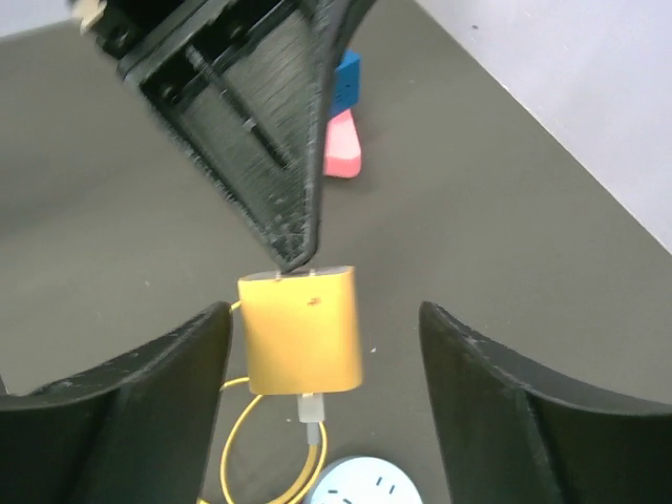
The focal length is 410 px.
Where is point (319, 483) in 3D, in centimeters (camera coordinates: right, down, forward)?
(-1.3, 18.7, 33.5)

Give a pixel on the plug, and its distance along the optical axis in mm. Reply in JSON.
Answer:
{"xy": [301, 329], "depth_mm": 142}

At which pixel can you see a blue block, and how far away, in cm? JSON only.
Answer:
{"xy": [345, 76], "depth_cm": 45.7}

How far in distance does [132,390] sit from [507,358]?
0.259ft

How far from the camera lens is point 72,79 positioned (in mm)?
513

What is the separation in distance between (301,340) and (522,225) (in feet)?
1.468

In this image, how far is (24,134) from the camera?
0.470m

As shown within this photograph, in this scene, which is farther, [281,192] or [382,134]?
[382,134]

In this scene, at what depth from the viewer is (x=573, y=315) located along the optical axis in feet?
1.533

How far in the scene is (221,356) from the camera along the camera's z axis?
5.28 inches

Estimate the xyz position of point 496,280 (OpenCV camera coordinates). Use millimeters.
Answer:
(185, 29, 473)

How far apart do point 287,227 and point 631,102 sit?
52.9cm

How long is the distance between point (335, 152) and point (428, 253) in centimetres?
15.7

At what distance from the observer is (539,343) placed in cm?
44.7

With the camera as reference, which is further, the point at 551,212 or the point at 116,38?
the point at 551,212

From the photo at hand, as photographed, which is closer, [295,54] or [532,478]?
[532,478]

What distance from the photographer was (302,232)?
0.482ft

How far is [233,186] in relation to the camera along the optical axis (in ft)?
0.482

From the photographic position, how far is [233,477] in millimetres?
356
